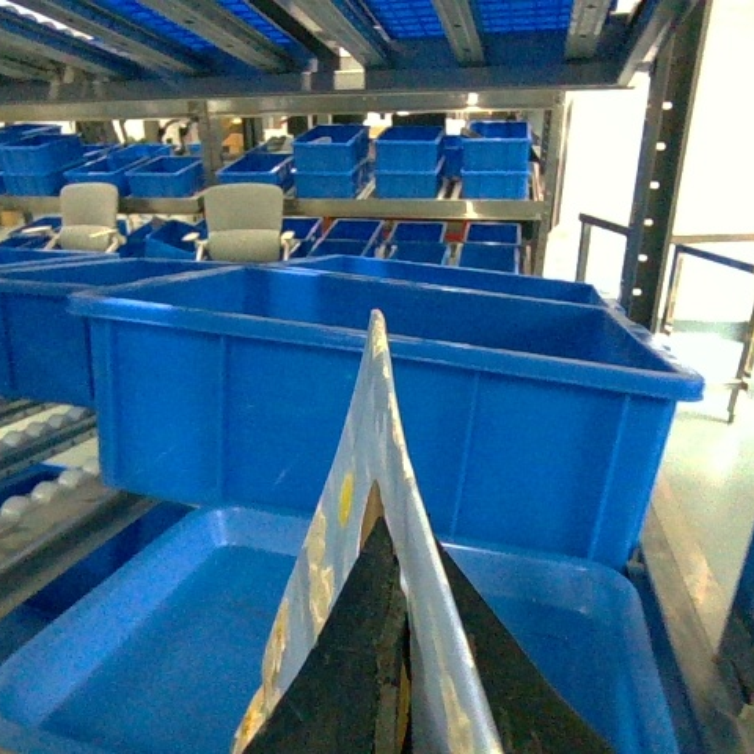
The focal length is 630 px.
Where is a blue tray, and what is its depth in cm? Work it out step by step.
Position in the image: (506, 377)
Edge pixels: (95, 360), (664, 445)
Size in pixels = √((664 - 95)² + (445 - 360)²) = 575 px
Physical size ≈ 44.3 cm
Depth = focal length × physical size / size in pixels = 630 × 44.3 / 575 = 48.5 cm
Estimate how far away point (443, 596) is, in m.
0.074
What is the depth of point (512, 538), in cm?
47.9
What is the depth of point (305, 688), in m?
0.064
